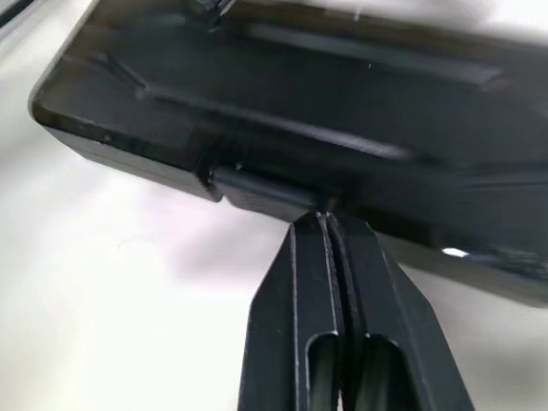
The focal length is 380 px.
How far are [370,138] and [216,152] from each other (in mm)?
44

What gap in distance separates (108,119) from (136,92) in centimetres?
1.3

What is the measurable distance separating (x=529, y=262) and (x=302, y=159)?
63 mm

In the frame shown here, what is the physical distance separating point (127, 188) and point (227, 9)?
0.073m

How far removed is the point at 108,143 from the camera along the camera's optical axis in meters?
0.122

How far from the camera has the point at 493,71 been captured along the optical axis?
0.109 meters

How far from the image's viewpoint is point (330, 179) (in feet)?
0.338

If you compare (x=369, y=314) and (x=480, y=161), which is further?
(x=480, y=161)

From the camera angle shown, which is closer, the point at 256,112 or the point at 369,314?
the point at 369,314

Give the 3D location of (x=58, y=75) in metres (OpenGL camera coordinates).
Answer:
(-0.075, 0.045, -0.128)

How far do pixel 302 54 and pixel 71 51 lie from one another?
3.25 inches

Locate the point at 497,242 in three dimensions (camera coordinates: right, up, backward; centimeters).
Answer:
(5.5, -0.9, -9.3)

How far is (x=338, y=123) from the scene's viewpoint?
0.356 ft

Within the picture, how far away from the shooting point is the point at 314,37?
0.118 meters

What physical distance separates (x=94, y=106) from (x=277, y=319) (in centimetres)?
9.8

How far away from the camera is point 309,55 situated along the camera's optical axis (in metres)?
0.117

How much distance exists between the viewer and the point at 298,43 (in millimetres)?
118

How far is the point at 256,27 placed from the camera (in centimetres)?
12.1

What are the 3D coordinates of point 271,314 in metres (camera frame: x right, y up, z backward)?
(0.000, -0.018, -0.062)

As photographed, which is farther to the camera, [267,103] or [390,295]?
[267,103]

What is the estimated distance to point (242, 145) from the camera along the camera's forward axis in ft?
0.355
